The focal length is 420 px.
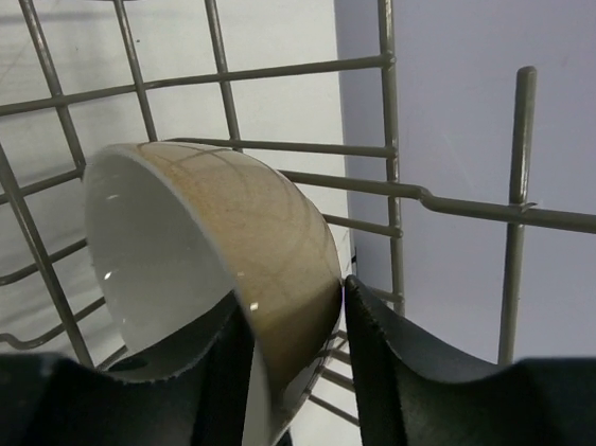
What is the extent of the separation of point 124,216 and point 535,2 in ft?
1.04

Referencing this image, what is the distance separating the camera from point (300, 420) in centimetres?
41.9

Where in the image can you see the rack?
[387, 125]

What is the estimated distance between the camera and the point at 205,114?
0.896 ft

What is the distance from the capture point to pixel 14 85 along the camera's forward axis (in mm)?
184

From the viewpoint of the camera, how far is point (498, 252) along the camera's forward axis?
1.284 feet

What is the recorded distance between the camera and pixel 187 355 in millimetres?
81

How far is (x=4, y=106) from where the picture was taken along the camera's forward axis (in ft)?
0.58

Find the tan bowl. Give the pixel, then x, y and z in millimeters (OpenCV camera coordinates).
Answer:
(244,231), at (-14, 2, 109)

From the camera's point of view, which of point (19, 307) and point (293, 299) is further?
point (19, 307)

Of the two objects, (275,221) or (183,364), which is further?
(275,221)

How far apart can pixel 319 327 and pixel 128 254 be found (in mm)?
105

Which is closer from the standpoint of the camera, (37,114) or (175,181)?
(175,181)

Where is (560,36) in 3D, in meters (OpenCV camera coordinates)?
(0.191, -0.136, 0.298)

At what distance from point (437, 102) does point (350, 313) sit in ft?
0.99

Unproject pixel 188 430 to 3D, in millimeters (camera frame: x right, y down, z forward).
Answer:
(-16, 31, 62)

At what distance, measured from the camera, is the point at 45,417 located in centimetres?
3.4

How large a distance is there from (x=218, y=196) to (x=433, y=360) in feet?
0.22

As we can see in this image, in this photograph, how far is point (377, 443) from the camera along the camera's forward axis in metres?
0.09
